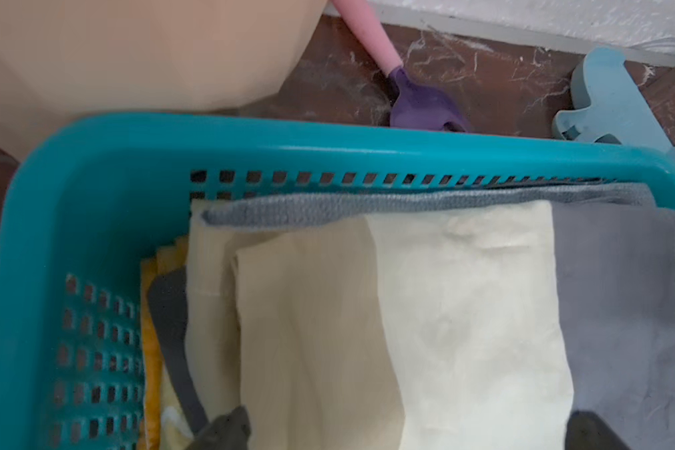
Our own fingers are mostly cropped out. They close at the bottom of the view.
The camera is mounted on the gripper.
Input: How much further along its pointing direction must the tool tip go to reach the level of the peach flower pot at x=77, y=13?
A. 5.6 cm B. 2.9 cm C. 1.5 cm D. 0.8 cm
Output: A
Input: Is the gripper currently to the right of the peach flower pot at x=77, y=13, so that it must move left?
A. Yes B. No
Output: A
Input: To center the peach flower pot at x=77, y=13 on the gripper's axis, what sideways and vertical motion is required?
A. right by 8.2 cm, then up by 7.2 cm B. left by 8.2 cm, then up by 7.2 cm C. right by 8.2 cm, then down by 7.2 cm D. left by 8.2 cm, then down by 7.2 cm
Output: B
